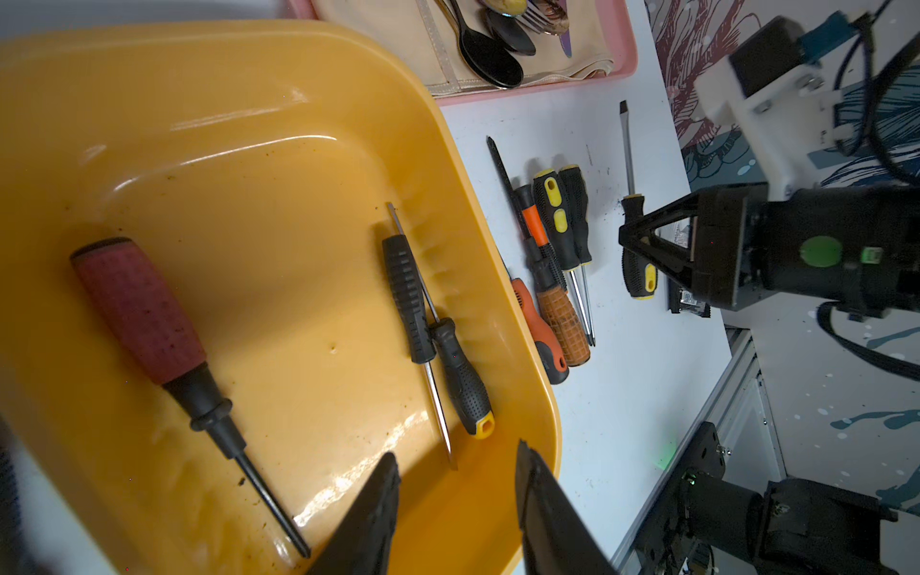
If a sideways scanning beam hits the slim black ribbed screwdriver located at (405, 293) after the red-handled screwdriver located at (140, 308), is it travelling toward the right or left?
right
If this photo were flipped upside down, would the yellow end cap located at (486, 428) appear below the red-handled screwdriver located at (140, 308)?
no
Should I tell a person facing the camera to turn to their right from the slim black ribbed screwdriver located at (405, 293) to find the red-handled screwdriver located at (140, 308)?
yes
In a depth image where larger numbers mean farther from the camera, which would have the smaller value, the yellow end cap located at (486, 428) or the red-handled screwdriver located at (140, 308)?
the red-handled screwdriver
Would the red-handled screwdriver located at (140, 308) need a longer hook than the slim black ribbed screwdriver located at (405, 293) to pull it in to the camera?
no
